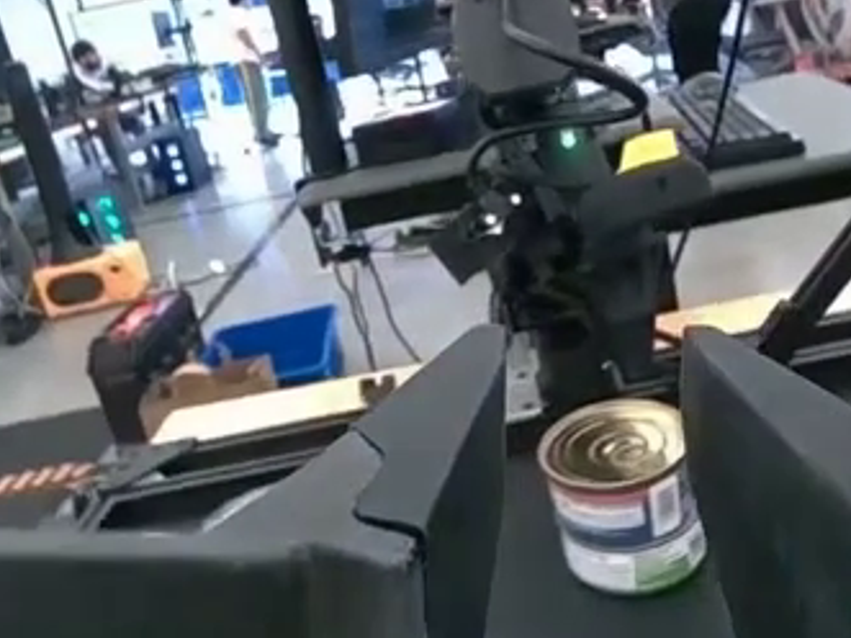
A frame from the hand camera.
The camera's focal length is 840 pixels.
Input: How much should the claw move across and up or down to aim at the tin at column 610, row 451? (Unit: cm)
Output: right by 4.0 and down by 21.8
Input: If the gripper moves 20cm in the direction it points, is it still short of the tin at column 610, row 451, or not?
Output: Yes.
